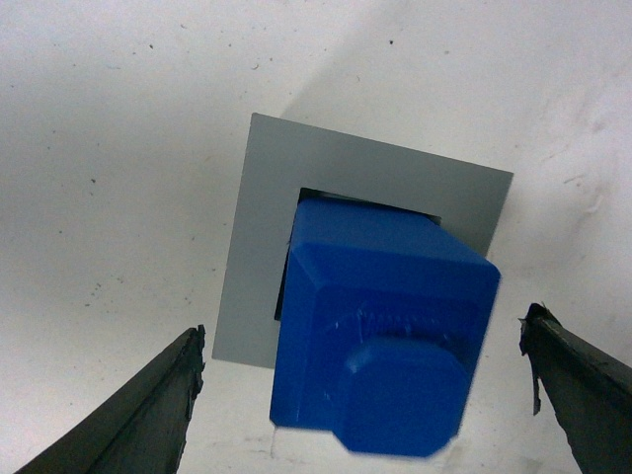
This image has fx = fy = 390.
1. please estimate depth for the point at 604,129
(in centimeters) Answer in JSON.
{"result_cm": 20.6}
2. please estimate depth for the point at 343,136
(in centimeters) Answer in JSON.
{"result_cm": 12.9}
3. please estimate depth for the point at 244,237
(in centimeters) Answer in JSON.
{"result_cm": 13.8}
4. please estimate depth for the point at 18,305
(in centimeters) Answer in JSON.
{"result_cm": 22.2}
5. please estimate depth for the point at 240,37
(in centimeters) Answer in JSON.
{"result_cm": 19.0}
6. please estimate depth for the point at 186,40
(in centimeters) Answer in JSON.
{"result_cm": 19.0}
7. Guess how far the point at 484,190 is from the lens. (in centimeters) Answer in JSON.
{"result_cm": 13.6}
